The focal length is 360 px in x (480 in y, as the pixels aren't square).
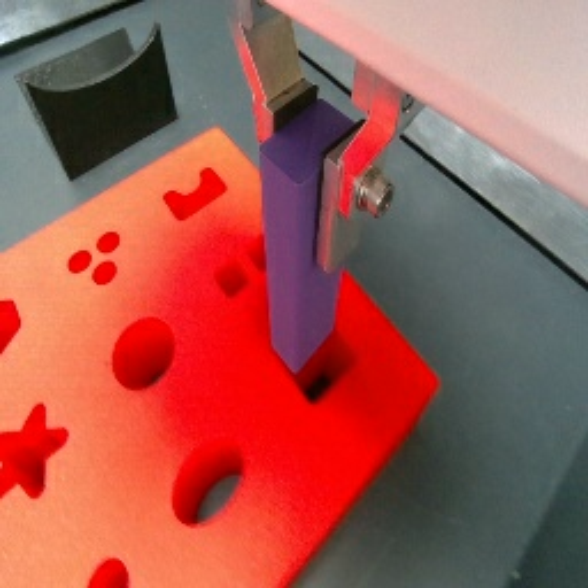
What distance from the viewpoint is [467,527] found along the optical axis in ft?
0.690

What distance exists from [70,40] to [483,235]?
1.717 ft

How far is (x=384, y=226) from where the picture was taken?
31.9cm

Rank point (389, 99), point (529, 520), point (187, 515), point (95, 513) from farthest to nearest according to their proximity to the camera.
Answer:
point (529, 520) > point (187, 515) > point (95, 513) > point (389, 99)

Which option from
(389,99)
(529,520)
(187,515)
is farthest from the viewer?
(529,520)

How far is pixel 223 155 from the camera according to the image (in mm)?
283

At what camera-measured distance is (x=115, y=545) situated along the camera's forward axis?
0.161 metres

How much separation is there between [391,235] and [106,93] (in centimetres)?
27.6

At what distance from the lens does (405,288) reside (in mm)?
289

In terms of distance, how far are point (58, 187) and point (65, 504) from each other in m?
0.255

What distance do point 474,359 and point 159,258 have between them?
0.228 meters

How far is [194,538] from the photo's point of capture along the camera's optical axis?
0.532 ft

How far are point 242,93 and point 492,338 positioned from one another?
32.0cm

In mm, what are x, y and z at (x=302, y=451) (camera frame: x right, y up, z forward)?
(7, -58, 181)

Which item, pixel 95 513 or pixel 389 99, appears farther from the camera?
pixel 95 513

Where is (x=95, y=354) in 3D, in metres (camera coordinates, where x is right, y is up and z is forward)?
(-0.109, -0.025, 0.203)

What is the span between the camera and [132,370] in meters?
0.221

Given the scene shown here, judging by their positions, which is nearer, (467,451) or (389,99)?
(389,99)

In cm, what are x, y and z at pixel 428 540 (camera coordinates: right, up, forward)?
(8.2, -10.6, 20.7)

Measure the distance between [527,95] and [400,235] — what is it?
26.9 centimetres

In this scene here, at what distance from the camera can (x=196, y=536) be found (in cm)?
16.3

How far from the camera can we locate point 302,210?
0.126 metres

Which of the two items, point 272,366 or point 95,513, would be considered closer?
point 95,513
